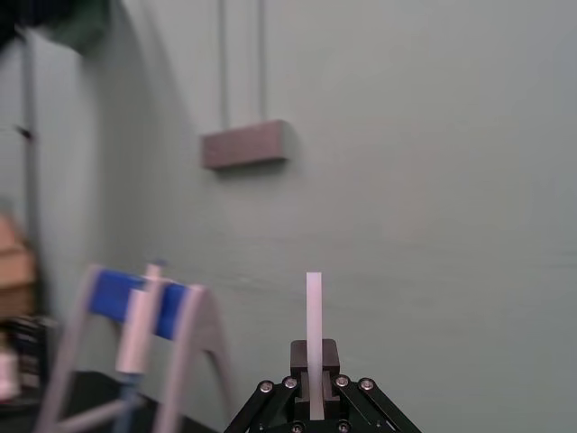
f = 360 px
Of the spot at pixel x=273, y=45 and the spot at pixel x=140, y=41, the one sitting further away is the spot at pixel x=140, y=41.
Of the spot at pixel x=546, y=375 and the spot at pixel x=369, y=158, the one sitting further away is the spot at pixel x=369, y=158.
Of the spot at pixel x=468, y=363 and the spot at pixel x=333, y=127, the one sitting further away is the spot at pixel x=333, y=127.
